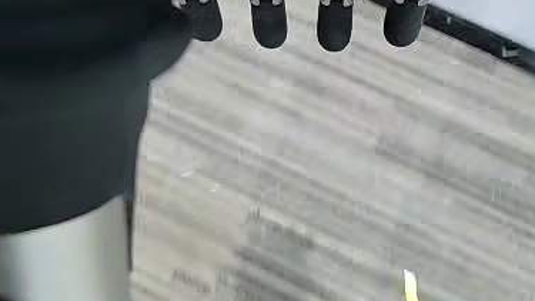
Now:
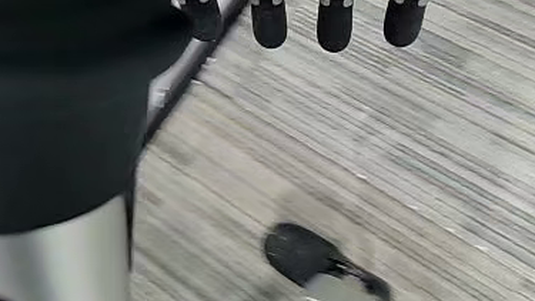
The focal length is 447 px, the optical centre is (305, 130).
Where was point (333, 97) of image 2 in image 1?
hidden
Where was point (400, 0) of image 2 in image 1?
on the gripper
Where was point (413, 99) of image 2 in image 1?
hidden
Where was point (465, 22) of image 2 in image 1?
out of view
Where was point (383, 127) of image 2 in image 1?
hidden
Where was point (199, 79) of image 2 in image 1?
out of view
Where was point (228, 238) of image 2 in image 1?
out of view
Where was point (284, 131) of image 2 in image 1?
hidden
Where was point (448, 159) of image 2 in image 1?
[186, 109]
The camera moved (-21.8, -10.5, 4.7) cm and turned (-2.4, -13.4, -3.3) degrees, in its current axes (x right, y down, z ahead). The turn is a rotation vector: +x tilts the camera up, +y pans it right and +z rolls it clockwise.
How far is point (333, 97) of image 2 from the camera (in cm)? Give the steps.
In image 1: hidden, so can't triangulate
Depth by eye ≈ 67.3 cm
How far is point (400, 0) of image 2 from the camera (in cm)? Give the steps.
In image 1: it moves with the camera, so can't triangulate
Depth by eye ≈ 16.5 cm
